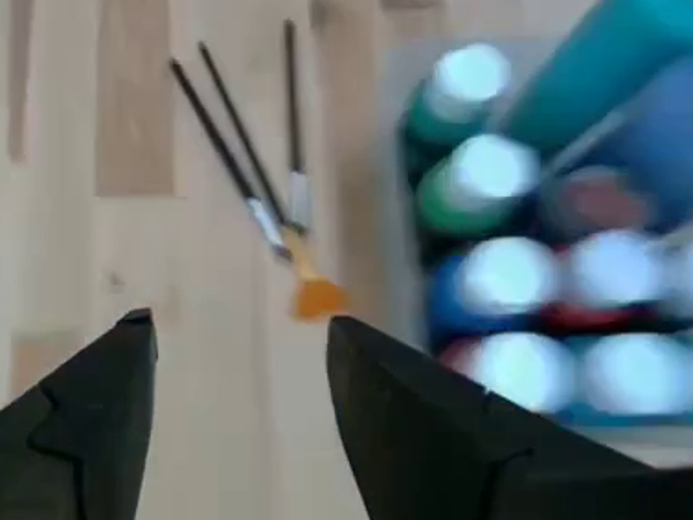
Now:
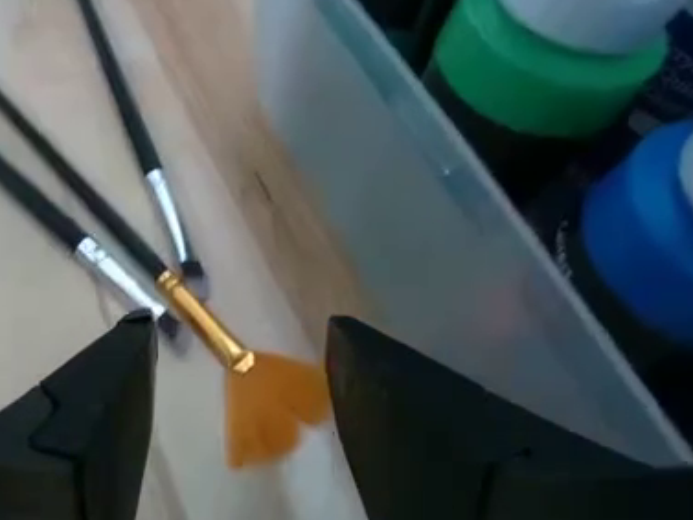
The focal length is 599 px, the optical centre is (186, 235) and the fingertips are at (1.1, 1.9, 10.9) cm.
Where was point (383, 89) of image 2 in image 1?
[397, 193]
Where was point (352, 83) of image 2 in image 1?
[391, 181]
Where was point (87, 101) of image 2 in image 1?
[275, 119]
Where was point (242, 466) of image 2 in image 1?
[298, 321]
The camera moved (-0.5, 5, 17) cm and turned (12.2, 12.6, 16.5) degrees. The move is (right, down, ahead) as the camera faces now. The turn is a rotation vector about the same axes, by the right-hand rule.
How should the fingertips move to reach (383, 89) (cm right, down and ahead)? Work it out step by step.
Same point in image 1: (397, 193)
Lens distortion: small
Without the rotation = (397, 193) rotated by (-12.2, -12.6, -16.5) degrees = (257, 282)
Shift in y = 282 − 89 = 193 px
Pixels from centre = 282 − 235 = 47 px
Depth = (focal length × move down − pixels from centre × move ahead) / shift = (599 × 5 − 47 × 17) / 193 = (2995 − 799) / 193 = 2196 / 193 = 11.4 cm
Right of the camera = (x − centre x) × depth / focal length = (383 − 186) × 11.4 / 599 = 3.7 cm
Down from the camera = (y − centre y) × depth / focal length = (89 − 235) × 11.4 / 599 = -2.8 cm
From the fingertips = (right, down, depth) − fingertips = (3.7, -2.8, 11.4) − (1.1, 1.9, 10.9) = (2.6, -4.7, 0.5) cm
Between the fingers? no
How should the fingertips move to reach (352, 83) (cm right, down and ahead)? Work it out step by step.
Same point in image 1: (391, 181)
Lens distortion: small
Without the rotation = (391, 181) rotated by (-12.2, -12.6, -16.5) degrees = (248, 272)
Shift in y = 272 − 83 = 189 px
Pixels from centre = 272 − 235 = 37 px
Depth = (focal length × move down − pixels from centre × move ahead) / shift = (599 × 5 − 37 × 17) / 189 = (2995 − 629) / 189 = 2366 / 189 = 12.5 cm
Right of the camera = (x − centre x) × depth / focal length = (352 − 186) × 12.5 / 599 = 3.5 cm
Down from the camera = (y − centre y) × depth / focal length = (83 − 235) × 12.5 / 599 = -3.2 cm
From the fingertips = (right, down, depth) − fingertips = (3.5, -3.2, 12.5) − (1.1, 1.9, 10.9) = (2.4, -5.1, 1.6) cm
Between the fingers? no
